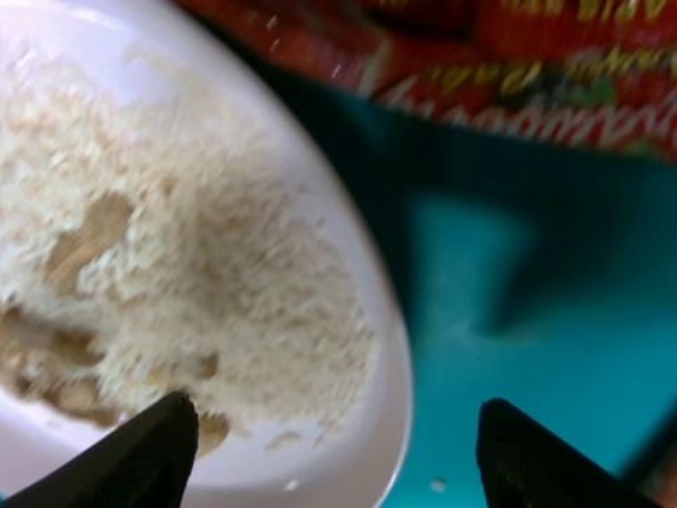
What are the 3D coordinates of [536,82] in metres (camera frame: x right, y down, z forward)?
(0.029, -0.025, 0.066)

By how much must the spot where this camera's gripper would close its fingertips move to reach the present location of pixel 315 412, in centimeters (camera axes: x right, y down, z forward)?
(-0.6, 1.2, 3.6)

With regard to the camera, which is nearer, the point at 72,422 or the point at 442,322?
the point at 442,322

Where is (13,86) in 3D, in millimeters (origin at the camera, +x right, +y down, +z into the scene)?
(-73, -38, 102)

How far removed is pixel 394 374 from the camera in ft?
0.374

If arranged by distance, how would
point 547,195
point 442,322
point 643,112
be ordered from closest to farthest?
point 643,112 → point 547,195 → point 442,322

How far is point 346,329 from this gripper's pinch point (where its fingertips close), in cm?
2.6

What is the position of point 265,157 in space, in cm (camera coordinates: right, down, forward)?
(-1.6, -2.1, 9.8)

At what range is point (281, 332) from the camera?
0.118 metres

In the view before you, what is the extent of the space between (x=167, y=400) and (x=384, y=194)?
60mm

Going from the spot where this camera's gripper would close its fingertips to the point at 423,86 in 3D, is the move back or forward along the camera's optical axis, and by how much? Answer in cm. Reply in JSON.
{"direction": "back", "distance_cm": 2.7}

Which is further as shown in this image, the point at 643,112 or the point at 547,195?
the point at 547,195

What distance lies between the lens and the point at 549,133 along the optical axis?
63 mm

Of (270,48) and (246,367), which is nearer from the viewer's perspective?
(270,48)

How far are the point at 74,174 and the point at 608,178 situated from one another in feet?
0.378

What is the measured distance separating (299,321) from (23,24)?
3.50 inches

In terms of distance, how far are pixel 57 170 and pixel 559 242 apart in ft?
0.375

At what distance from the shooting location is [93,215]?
11.0cm

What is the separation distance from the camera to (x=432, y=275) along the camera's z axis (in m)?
0.106

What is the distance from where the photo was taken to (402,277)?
108 millimetres

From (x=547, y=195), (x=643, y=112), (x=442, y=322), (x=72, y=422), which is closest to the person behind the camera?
(x=643, y=112)

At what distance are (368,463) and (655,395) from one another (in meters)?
0.073

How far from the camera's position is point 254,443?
0.476ft

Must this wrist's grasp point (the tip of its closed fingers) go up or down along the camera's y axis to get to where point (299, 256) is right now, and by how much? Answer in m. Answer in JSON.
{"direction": "up", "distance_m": 0.034}

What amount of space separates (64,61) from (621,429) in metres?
0.155

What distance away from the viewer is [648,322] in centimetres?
9.8

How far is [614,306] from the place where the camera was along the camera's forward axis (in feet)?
0.322
